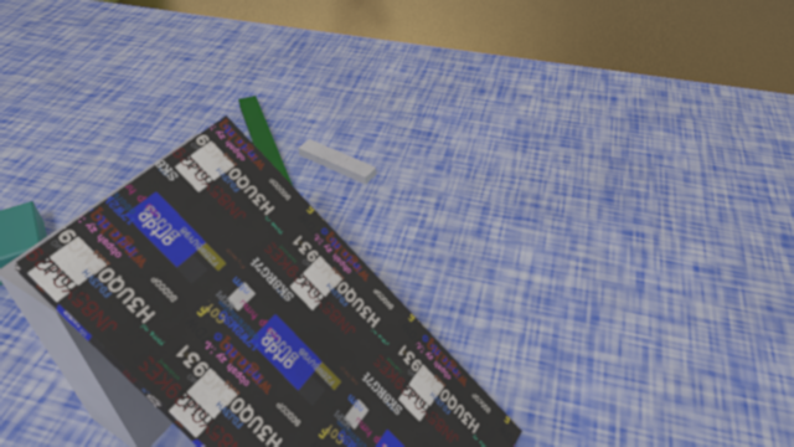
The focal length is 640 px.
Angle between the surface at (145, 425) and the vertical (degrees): 0
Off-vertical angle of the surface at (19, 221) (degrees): 90
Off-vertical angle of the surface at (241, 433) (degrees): 53
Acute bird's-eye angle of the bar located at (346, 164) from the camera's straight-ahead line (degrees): 56
